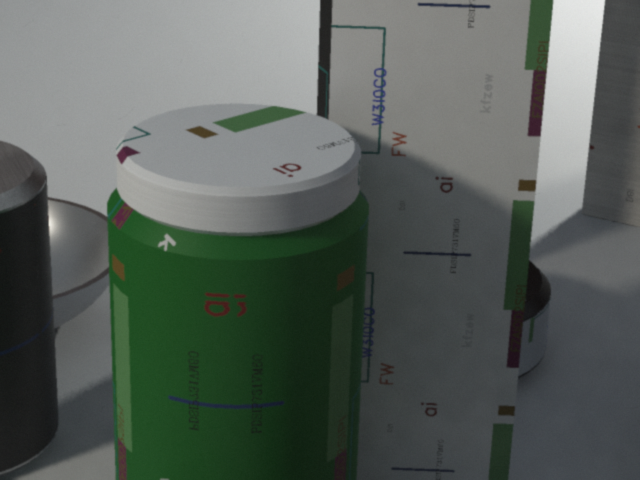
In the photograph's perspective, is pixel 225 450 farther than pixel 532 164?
No

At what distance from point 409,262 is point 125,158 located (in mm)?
115

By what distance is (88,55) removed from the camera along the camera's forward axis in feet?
3.310

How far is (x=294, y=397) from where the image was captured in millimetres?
454

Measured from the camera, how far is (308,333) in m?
0.447

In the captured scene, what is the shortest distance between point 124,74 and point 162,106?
0.065 meters

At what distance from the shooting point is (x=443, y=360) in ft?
1.734

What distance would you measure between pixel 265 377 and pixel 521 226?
11.1 centimetres

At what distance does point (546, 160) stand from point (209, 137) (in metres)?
0.431

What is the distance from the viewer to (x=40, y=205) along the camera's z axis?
0.533 m

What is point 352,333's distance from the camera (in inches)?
18.29

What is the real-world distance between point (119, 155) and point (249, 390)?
0.258ft

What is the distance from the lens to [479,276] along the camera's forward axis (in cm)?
51.5

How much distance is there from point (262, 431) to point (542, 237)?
0.340 m

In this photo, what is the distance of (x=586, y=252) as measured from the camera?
750mm

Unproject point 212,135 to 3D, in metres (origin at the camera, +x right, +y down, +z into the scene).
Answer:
(-0.032, -0.032, 0.462)

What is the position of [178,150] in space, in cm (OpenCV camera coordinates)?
(-4.2, -2.6, 45.0)

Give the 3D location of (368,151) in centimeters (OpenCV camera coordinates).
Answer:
(1.6, -2.9, 49.7)

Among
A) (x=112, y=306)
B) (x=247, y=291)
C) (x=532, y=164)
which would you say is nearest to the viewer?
(x=247, y=291)

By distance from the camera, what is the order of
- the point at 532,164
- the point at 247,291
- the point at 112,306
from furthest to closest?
the point at 532,164 > the point at 112,306 > the point at 247,291

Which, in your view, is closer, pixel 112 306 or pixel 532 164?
pixel 112 306

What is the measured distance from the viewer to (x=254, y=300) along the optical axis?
1.430 ft
